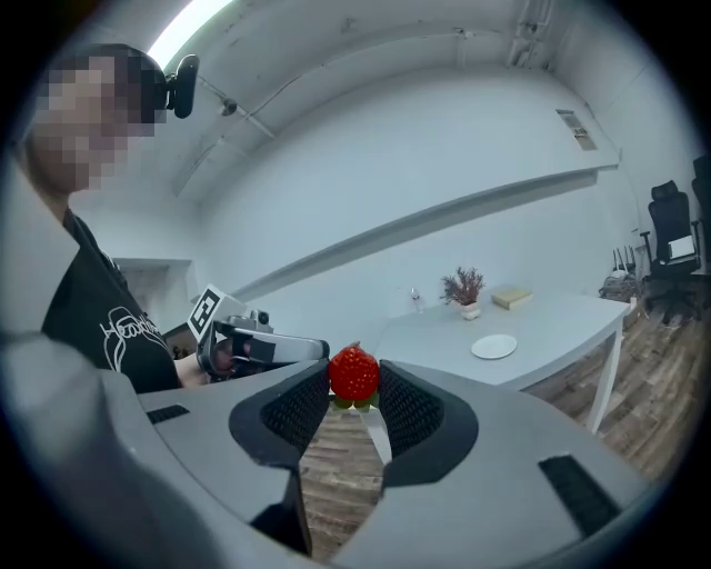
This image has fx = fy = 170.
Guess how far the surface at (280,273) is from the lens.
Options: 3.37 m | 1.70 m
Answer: 1.70 m
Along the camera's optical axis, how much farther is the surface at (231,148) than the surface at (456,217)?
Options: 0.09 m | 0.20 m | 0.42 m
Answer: 0.20 m
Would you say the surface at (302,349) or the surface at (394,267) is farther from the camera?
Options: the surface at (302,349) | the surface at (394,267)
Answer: the surface at (394,267)
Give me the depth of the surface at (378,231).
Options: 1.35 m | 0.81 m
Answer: 1.35 m
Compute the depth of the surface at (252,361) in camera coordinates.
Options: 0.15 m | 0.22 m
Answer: 0.15 m
